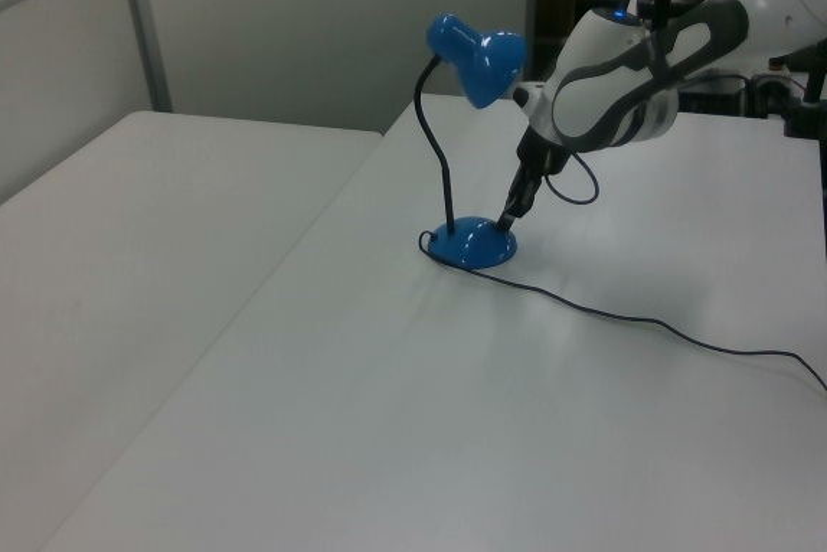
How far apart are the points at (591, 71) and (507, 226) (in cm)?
34.2
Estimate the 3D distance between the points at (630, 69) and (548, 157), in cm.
24.1
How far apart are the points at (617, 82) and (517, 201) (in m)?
0.275
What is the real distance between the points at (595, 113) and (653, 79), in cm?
7.7
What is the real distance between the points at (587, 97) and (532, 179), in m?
0.228
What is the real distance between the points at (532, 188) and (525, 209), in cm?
3.3
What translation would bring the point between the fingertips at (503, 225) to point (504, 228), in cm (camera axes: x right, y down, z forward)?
0.0, 0.6, -1.3
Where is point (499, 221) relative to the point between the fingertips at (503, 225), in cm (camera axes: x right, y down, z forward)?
-0.9, -0.5, -1.3
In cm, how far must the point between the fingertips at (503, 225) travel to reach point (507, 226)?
1.8
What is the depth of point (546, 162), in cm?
124.8
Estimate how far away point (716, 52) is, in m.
0.952
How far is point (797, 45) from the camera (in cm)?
95.0
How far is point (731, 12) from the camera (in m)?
0.932
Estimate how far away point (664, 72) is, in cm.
98.8
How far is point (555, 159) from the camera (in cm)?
124.5
